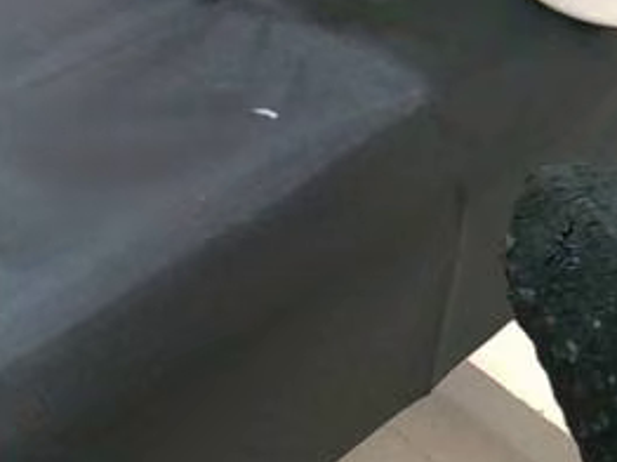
The spot at column 467, row 173 — depth? A rough figure will do. Tell me briefly.
The spot at column 467, row 173 sits about 29 cm away.
Say the depth of the spot at column 29, row 416. A rough figure will do. Tell me briefly.
The depth is 20 cm.
distance the spot at column 22, row 137 and the spot at column 467, row 173
A rough figure will do. Tell me briefly.
About 13 cm, straight-line.
What's the distance from my viewpoint to the spot at column 22, row 137? A rough figure will do. Tell me briefly.
Roughly 26 cm.
For this image, is the spot at column 363, row 88 less than 60 cm away from the camera? Reply YES or NO.
YES
Is the gap between the camera and the spot at column 312, row 111 smaller than 36 cm? Reply YES or NO.
YES
Between the spot at column 29, row 416 and the spot at column 363, row 88, how far is it? A rough figure will do. Tell me briefly.
That's roughly 14 cm.
Measure the straight-line distance from the spot at column 104, row 175 to the spot at column 213, row 227. A rough figure will do. Tell me briefly.
I'd say 3 cm.
